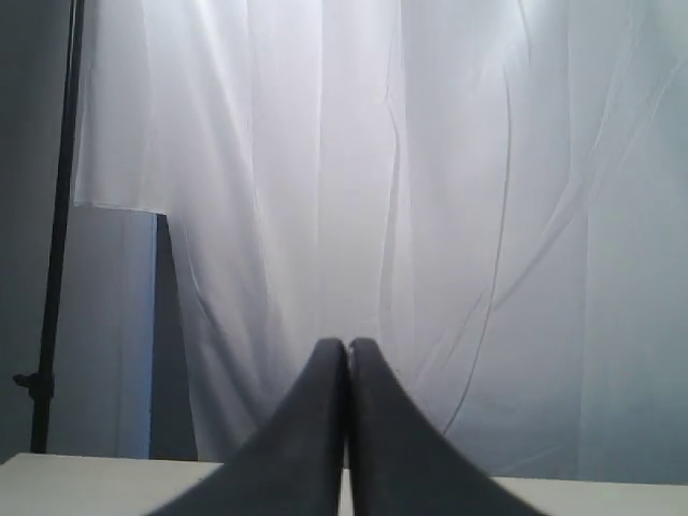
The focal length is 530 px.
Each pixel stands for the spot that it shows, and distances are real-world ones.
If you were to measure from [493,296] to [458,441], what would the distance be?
237 millimetres

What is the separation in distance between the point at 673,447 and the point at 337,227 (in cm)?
60.5

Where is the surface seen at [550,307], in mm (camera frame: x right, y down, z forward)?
(312, 111, 797)

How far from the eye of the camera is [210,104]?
2.766 feet

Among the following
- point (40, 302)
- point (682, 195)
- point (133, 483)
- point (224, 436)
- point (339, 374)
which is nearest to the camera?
point (339, 374)

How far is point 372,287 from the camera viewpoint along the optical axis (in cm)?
82.4

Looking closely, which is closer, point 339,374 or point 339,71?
point 339,374

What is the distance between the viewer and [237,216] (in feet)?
2.79

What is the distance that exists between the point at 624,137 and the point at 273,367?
2.083ft

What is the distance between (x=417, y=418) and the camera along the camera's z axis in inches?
3.29

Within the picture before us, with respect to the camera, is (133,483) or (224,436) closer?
(133,483)

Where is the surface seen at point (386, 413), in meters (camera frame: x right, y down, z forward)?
(0.007, 0.028, 0.084)

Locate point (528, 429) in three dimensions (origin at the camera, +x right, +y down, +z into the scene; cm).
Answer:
(28.5, 30.1, 82.0)

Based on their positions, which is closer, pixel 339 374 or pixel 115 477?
pixel 339 374

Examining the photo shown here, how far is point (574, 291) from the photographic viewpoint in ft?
2.60

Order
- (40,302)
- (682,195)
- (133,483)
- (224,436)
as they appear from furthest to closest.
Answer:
(224,436)
(40,302)
(682,195)
(133,483)

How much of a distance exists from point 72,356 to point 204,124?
1.424 ft

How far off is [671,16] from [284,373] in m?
0.77

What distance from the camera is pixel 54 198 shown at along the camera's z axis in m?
0.84

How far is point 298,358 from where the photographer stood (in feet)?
2.79

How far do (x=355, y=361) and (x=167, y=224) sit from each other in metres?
0.86

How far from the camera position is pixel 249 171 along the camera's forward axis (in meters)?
0.83

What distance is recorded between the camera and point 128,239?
921mm
